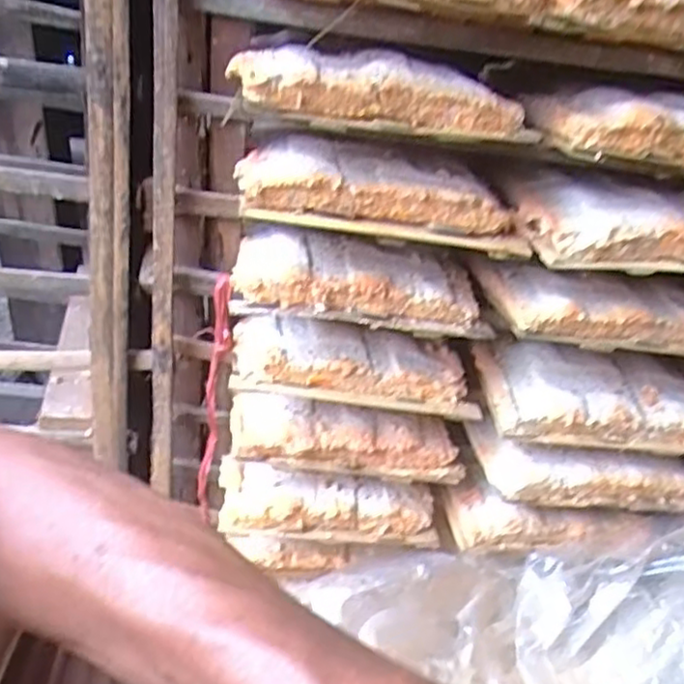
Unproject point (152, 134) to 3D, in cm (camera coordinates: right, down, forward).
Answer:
(-16.5, -18.0, 60.3)

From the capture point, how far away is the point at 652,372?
2.332 ft

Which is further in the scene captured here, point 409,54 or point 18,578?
point 409,54

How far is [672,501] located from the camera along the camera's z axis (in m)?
0.688

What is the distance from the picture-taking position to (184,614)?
218 millimetres

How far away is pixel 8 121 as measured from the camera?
0.975 metres

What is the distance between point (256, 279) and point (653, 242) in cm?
32.1

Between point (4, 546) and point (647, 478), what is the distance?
0.599m

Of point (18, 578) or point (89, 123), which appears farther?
point (89, 123)

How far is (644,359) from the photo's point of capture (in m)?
0.725

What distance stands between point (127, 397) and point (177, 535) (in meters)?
0.501

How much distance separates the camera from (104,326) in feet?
2.262

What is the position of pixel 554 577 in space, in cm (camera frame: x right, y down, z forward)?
(20.8, 23.1, 68.2)

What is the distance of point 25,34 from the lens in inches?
39.19

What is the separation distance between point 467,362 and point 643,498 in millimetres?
217

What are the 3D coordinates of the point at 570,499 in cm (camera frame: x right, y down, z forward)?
(22.3, 15.4, 67.9)

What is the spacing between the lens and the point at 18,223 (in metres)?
0.982

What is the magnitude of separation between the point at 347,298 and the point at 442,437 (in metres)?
0.208

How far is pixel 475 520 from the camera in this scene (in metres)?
0.722

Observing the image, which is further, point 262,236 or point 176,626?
point 262,236

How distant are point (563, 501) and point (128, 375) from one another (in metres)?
0.456

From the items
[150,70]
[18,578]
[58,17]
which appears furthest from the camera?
[58,17]

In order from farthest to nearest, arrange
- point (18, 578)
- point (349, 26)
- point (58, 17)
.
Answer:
1. point (58, 17)
2. point (349, 26)
3. point (18, 578)
